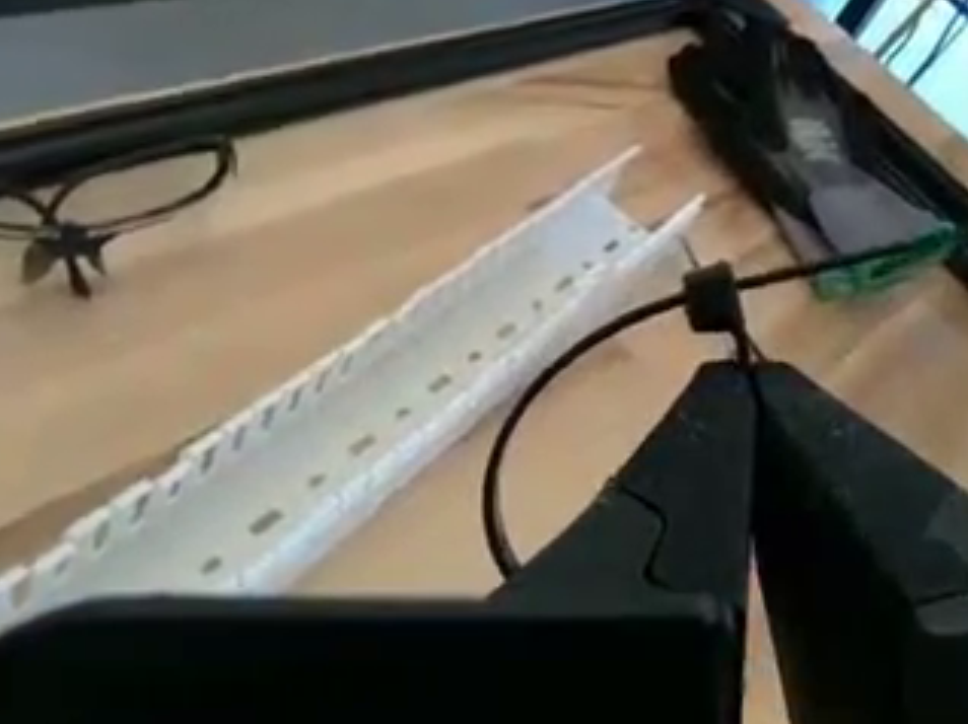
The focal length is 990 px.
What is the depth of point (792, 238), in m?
0.64
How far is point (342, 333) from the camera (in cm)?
46.8
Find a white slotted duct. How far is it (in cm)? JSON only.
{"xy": [305, 433], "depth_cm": 41.5}
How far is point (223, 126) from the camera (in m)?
0.51
